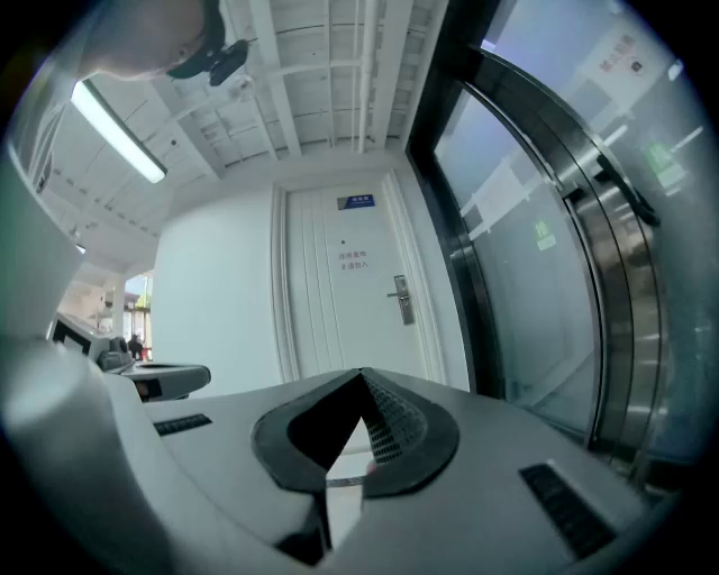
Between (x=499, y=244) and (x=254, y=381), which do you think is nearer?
(x=499, y=244)

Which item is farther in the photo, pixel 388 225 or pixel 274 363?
pixel 388 225

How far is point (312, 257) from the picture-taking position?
1.132m

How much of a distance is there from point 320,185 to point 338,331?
1120mm

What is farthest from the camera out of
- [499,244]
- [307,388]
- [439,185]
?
[439,185]

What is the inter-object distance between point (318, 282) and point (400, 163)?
1.260 metres

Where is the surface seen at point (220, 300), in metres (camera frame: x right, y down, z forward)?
(-1.006, 0.105, 1.002)

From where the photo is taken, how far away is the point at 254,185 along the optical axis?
1.181 m

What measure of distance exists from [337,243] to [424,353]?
0.948m

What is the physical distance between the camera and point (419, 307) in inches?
41.92

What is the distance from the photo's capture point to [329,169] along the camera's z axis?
4.081 ft

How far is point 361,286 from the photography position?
111.6 cm

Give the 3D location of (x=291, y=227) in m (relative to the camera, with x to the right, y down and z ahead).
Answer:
(-0.519, -0.432, 1.163)

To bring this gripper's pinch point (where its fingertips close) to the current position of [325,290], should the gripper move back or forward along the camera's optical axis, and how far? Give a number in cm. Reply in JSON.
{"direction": "forward", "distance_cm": 99.2}

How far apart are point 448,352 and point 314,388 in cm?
119.7

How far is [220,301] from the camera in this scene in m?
1.000

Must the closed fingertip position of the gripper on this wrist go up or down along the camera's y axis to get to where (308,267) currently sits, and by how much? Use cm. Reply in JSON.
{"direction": "up", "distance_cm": 17.5}

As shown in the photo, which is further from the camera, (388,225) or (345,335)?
(388,225)

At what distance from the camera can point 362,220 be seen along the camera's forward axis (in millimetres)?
1200

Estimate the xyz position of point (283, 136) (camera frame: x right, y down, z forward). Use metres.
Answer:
(-0.709, -1.360, 1.159)

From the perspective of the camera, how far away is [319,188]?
1.234 metres

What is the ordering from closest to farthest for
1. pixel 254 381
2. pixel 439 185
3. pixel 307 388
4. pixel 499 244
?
pixel 307 388 < pixel 499 244 < pixel 254 381 < pixel 439 185

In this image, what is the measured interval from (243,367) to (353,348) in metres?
0.762

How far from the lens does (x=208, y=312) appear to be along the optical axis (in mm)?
979

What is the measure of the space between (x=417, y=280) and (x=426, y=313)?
230mm

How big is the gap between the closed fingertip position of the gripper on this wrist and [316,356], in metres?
1.036

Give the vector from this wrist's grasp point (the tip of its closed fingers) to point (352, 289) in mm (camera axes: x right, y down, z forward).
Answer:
(-56, -30, 1004)
